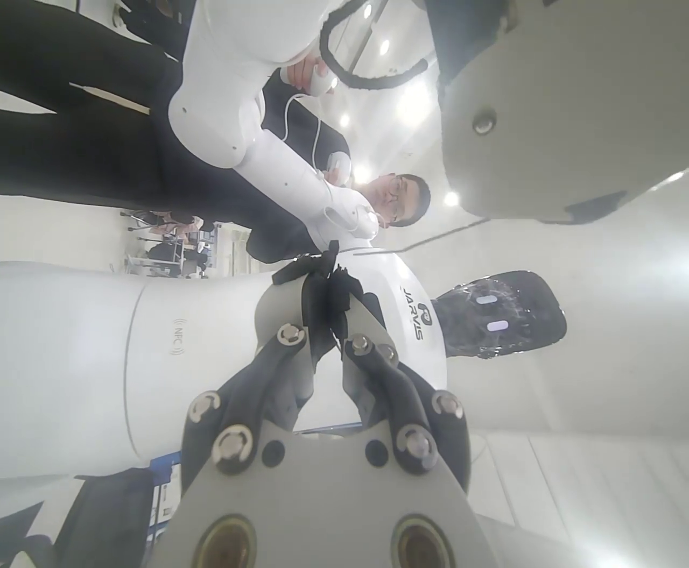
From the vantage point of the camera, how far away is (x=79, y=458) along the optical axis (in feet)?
0.679

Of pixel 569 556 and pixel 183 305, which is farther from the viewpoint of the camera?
pixel 569 556

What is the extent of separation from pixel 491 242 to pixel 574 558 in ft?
14.128

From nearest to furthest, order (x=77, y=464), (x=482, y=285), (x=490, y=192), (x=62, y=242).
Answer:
(x=490, y=192) → (x=77, y=464) → (x=482, y=285) → (x=62, y=242)

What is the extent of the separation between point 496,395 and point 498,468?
127.8 centimetres

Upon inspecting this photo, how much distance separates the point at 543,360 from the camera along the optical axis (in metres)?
3.672

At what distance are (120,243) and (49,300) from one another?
3.907m

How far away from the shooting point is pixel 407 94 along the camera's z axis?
4.260 metres

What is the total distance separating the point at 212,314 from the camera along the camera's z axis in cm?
27.1

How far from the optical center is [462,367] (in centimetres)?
426.2

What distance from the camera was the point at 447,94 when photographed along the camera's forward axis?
61mm

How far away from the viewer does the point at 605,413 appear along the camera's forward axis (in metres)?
3.209

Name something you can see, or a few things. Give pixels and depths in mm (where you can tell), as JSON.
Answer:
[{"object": "person", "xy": [300, 74]}, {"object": "black strap", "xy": [345, 290], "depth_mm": 119}]

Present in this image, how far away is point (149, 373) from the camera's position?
0.227 m

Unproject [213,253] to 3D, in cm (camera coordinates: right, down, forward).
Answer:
(-219.1, -53.2, 447.5)

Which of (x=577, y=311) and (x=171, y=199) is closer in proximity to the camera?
(x=171, y=199)

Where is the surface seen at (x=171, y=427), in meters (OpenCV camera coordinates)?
(-0.156, 0.142, 0.234)
